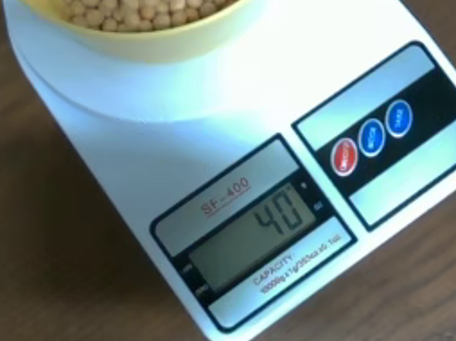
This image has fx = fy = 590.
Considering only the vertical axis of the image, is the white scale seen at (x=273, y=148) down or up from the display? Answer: Up.
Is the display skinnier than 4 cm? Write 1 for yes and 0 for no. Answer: 1
